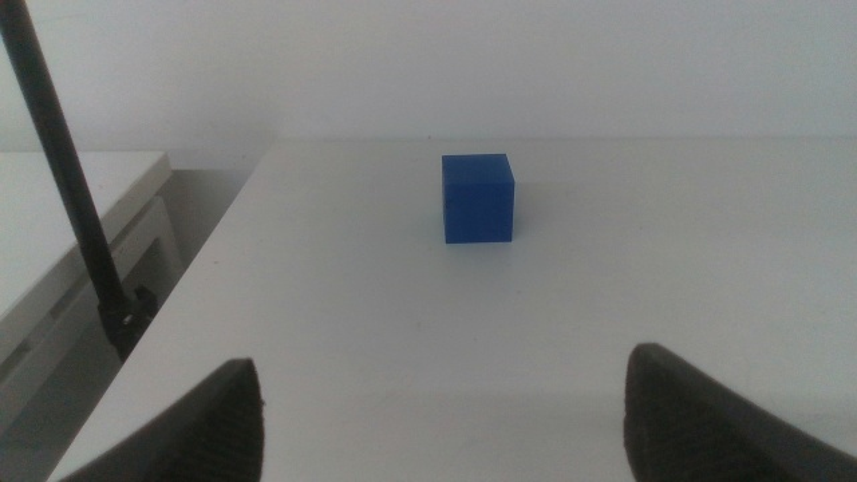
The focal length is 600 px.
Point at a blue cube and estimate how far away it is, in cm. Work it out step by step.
Position in the image: (477, 173)
Opposite edges: (477, 156), (480, 241)
Size in the image = √((480 − 477)² + (241 − 156)²) = 85 px
Actual size ≈ 6.5 cm
Depth = focal length × actual size ÷ size in the image = 600 × 6.5 ÷ 85 = 45.9 cm
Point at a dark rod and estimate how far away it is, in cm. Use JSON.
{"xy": [55, 138], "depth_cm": 41.6}
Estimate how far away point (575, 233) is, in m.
0.466
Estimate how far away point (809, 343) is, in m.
0.350
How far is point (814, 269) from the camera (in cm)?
41.2
